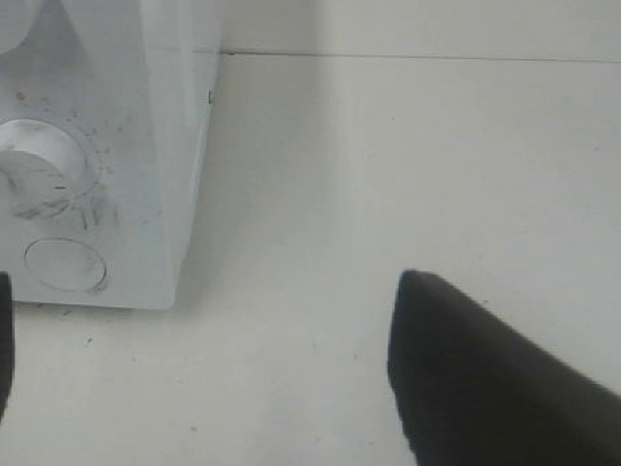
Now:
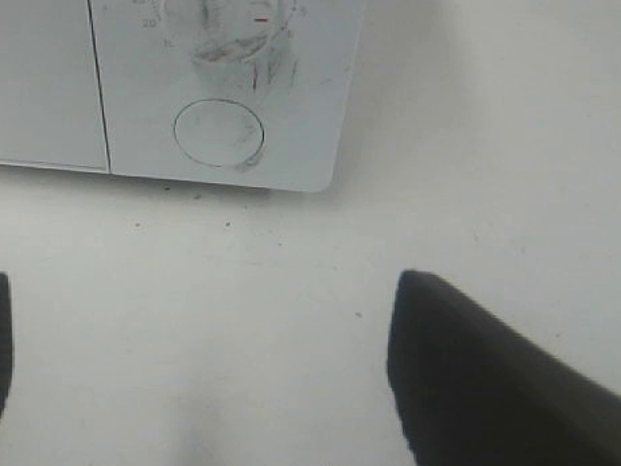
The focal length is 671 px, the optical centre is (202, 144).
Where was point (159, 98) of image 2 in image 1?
[5, 238]
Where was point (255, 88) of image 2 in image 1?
[86, 228]
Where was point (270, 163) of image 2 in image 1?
[116, 287]
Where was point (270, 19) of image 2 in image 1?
[67, 186]
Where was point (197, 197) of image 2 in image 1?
[66, 312]
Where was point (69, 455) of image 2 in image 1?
out of view
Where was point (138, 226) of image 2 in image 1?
hidden
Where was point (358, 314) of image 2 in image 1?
[193, 428]
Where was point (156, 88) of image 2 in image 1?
[1, 230]
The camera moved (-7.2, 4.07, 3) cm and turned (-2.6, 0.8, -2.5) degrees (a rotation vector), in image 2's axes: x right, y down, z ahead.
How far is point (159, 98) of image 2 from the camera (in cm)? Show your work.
In image 1: (5, 238)
Lens distortion: small
Corrected for the turn = (5, 238) rotated by (2.6, -0.8, 2.5) degrees = (-7, 199)
Parallax in x = -7 - 159 = -166 px
Pixels from centre = -7 - 202 = -209 px
Depth = (focal length * move right - pixels from centre * move ahead) / parallax = (671 * (-7.2) - (-209) * 3) / (-166) = (-4831.2 - (-627)) / (-166) = -4204.2 / (-166) = 25.3 cm
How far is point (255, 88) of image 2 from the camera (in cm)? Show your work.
In image 1: (86, 228)
Lens distortion: small
Corrected for the turn = (86, 228) rotated by (2.6, -0.8, 2.5) degrees = (74, 192)
Parallax in x = 74 - 255 = -181 px
Pixels from centre = 74 - 202 = -128 px
Depth = (focal length * move right - pixels from centre * move ahead) / parallax = (671 * (-7.2) - (-128) * 3) / (-181) = (-4831.2 - (-384)) / (-181) = -4447.2 / (-181) = 24.6 cm
